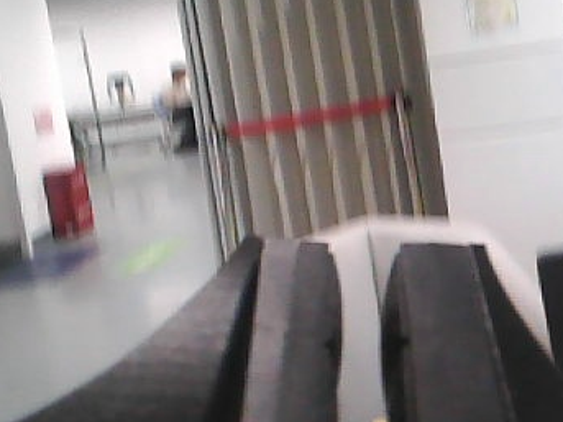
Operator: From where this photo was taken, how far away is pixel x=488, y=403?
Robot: 0.082 meters
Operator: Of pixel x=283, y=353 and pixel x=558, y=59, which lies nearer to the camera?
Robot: Pixel x=283, y=353
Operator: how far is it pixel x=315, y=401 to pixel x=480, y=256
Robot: 0.033 meters
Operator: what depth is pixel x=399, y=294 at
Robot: 0.100 meters
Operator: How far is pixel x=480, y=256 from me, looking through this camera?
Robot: 0.108 meters
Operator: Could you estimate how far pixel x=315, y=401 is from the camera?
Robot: 0.088 meters
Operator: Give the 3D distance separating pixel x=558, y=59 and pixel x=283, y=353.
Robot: 3.415 meters
